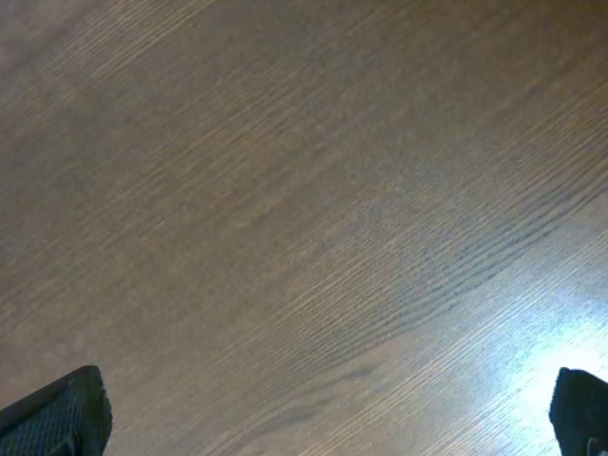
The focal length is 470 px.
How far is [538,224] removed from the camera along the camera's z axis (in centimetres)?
31.9

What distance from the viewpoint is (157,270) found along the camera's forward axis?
327 mm

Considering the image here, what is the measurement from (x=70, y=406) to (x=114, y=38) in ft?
1.009

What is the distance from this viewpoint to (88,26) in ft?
1.080

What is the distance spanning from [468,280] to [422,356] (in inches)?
2.45

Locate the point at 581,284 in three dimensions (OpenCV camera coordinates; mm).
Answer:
(198, 40, 318)

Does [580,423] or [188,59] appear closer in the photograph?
[580,423]

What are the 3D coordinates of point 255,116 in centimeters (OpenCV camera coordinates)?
(-3.3, -7.7, 32.5)

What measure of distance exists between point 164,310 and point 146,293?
0.66 inches

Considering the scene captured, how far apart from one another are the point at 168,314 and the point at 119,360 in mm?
46

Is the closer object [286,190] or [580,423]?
[580,423]

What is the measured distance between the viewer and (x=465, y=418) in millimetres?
320

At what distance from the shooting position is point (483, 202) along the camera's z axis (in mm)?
321

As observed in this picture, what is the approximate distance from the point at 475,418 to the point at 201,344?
0.198 m

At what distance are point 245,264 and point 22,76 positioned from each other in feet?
0.662

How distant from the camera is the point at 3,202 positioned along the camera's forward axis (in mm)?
330

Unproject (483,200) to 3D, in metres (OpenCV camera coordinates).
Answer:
(0.127, -0.020, 0.321)

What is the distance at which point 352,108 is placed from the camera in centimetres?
32.4

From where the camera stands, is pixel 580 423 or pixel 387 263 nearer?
pixel 580 423

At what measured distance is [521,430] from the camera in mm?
319

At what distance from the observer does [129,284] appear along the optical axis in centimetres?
32.8
